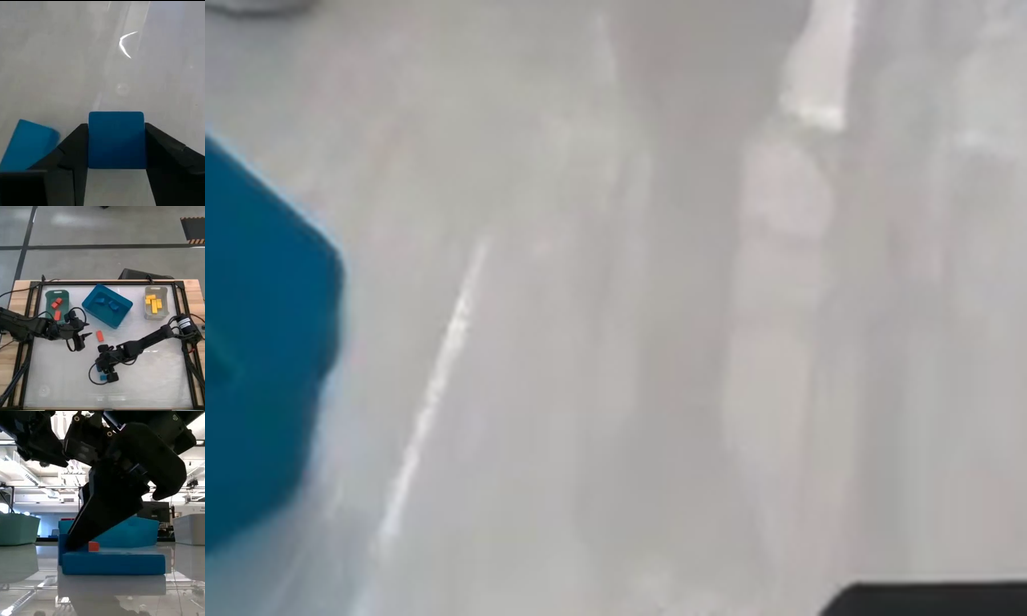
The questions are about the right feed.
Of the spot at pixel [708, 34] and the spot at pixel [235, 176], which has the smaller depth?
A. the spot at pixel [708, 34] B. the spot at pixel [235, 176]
B.
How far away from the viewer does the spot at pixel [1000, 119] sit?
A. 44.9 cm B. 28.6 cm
A.
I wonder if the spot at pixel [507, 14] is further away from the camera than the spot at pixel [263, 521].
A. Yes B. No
A.
